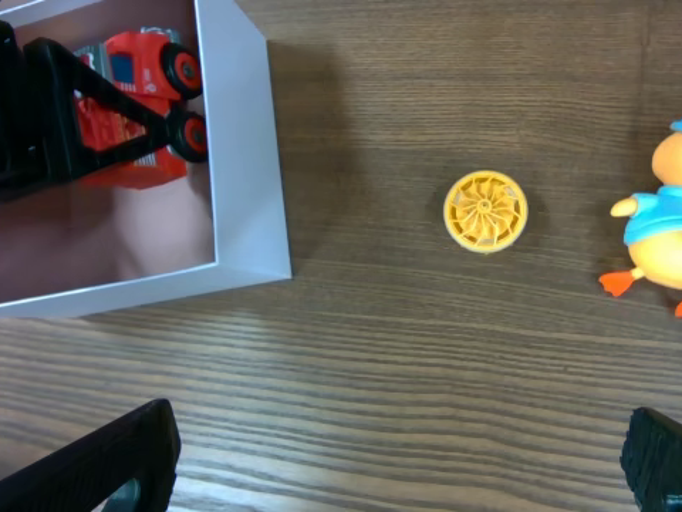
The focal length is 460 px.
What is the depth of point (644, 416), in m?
0.089
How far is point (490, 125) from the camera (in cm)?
31.7
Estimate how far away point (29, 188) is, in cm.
20.9
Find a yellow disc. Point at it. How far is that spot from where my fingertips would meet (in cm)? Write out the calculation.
Where the fingertips would meet: pixel (408, 423), depth ~ 9.5 cm
Yellow disc: pixel (485, 201), depth ~ 28.6 cm
Forward = object depth - fingertip depth = 28.6 - 9.5 = 19.1 cm
Right of the fingertips ~ 4.7 cm
Down from the fingertips ~ -6.8 cm
Straight-line distance = sqrt(forward**2 + right**2 + down**2) = sqrt(19.1**2 + 4.7**2 + (-6.8)**2) = 20.8 cm
